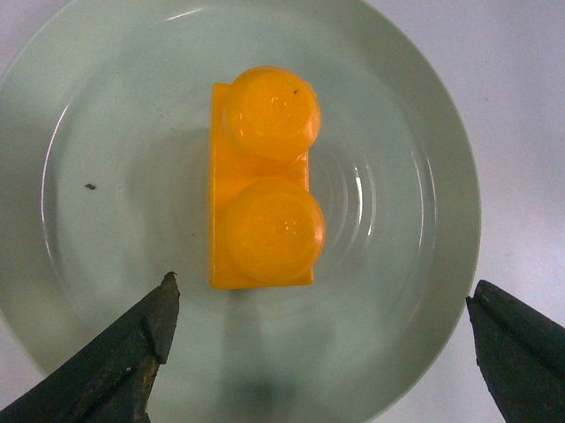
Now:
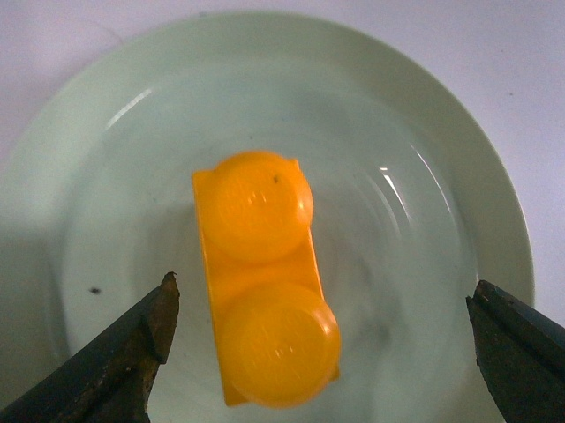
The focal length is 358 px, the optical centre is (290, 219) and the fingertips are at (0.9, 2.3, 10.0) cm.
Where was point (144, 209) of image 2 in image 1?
[150, 122]
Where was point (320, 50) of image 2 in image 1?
[332, 16]
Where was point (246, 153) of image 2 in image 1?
[272, 67]
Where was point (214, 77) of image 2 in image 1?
[234, 17]
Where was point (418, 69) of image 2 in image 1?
[415, 54]
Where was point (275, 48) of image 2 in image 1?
[293, 3]
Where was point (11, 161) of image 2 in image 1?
[29, 45]
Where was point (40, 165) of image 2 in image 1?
[56, 56]
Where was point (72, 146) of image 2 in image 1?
[91, 47]
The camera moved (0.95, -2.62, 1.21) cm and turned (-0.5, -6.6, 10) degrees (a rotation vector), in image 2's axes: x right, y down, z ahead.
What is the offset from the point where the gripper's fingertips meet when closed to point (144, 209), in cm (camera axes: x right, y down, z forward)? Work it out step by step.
In image 1: (150, 122)
Lens distortion: small
With the camera's turn undone = (150, 122) rotated by (0.5, 6.6, -10) degrees = (181, 144)
Parallax in y = 144 - 209 = -65 px
Pixels from centre = 144 - 219 = -75 px
Depth = (focal length · move down - pixels from centre · move ahead) / parallax = (358 · (-2.62) - (-75) · 1.21) / (-65) = (-937.96 - (-90.75)) / (-65) = -847.21 / (-65) = 13.0 cm
Right of the camera = (x - centre x) · depth / focal length = (144 - 290) · 13.0 / 358 = -5.3 cm
Down from the camera = (y - centre y) · depth / focal length = (209 - 219) · 13.0 / 358 = -0.4 cm
Offset = (right, down, depth) - fingertips = (-5.3, -0.4, 13.0) - (0.9, 2.3, 10.0) = (-6.2, -2.7, 3.0) cm
Between the fingers? no
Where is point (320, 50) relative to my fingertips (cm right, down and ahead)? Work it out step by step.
In image 1: (332, 16)
Lens distortion: small
With the camera's turn undone = (332, 16) rotated by (0.5, 6.6, -10) degrees = (337, 1)
Parallax in y = 1 - 50 = -49 px
Pixels from centre = 1 - 219 = -218 px
Depth = (focal length · move down - pixels from centre · move ahead) / parallax = (358 · (-2.62) - (-218) · 1.21) / (-49) = (-937.96 - (-263.78)) / (-49) = -674.18 / (-49) = 13.8 cm
Right of the camera = (x - centre x) · depth / focal length = (320 - 290) · 13.8 / 358 = 1.2 cm
Down from the camera = (y - centre y) · depth / focal length = (50 - 219) · 13.8 / 358 = -6.5 cm
Offset = (right, down, depth) - fingertips = (1.2, -6.5, 13.8) - (0.9, 2.3, 10.0) = (0.3, -8.8, 3.8) cm
Between the fingers? no
